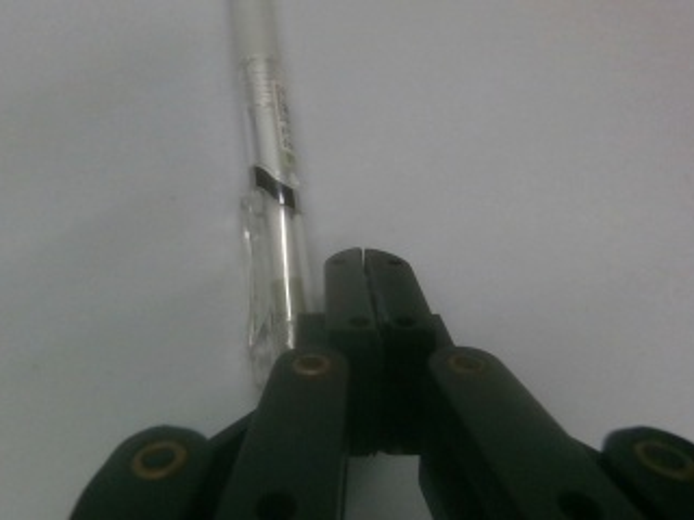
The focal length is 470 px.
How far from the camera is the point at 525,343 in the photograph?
0.12 meters

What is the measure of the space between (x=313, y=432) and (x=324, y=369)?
0.044 feet

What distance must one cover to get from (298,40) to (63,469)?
0.407 ft

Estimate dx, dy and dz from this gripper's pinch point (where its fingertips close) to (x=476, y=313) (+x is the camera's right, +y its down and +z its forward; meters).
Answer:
(0.030, 0.006, 0.006)

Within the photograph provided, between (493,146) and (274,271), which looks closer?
(274,271)

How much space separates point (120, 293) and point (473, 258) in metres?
0.09

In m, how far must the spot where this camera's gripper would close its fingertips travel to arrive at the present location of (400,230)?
0.02

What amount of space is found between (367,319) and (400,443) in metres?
0.02

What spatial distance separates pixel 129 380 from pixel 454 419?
0.07 metres

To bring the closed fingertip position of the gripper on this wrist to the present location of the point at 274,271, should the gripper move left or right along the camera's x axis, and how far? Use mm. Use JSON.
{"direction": "left", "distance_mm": 19}

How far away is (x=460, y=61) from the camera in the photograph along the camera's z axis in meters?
0.14

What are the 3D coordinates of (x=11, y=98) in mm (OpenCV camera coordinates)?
(-87, -42, 116)

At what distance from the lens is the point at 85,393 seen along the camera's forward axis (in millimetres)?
100

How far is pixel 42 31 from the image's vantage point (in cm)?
12.3

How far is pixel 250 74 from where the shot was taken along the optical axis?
12.9cm

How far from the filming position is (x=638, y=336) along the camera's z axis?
4.95 inches

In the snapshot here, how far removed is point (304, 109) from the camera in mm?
129

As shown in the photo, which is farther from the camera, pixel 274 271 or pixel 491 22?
pixel 491 22

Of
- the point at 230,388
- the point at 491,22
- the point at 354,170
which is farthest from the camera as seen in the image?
the point at 491,22

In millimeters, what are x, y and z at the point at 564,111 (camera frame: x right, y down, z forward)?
(64, -44, 143)

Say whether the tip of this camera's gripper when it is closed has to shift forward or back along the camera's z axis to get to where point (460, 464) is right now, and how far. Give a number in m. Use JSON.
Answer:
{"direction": "back", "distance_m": 0.052}

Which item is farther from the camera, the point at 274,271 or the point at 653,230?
the point at 653,230

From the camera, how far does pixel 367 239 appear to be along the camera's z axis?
4.77 inches

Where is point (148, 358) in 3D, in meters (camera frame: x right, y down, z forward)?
(-0.045, 0.022, 0.104)

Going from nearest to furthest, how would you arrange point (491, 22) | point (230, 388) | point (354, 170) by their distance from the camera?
1. point (230, 388)
2. point (354, 170)
3. point (491, 22)

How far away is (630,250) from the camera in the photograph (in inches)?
5.24

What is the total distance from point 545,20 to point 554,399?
11.6cm
